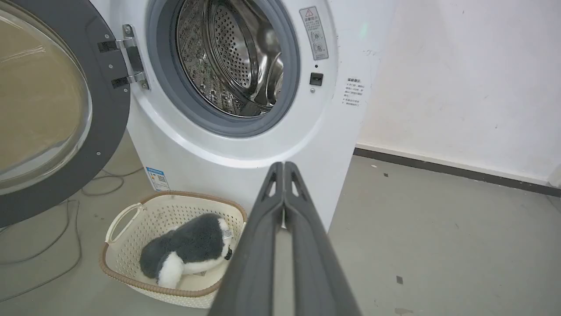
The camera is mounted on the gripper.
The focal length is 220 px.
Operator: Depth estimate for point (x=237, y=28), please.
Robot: The depth is 0.714 meters.
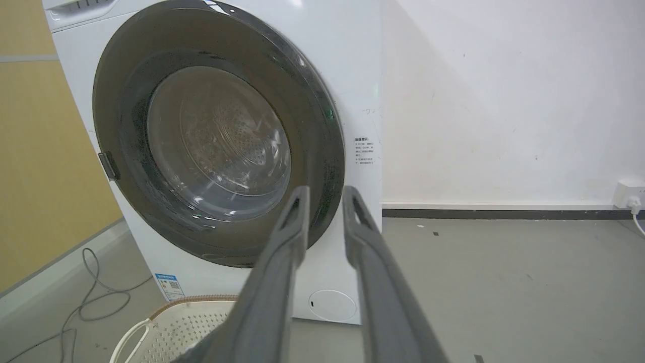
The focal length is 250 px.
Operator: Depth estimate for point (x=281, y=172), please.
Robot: The depth is 0.491 meters.
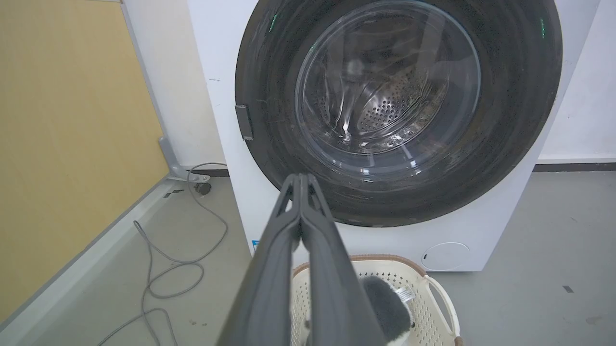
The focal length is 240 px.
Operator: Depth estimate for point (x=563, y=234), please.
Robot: The depth is 0.697 meters.
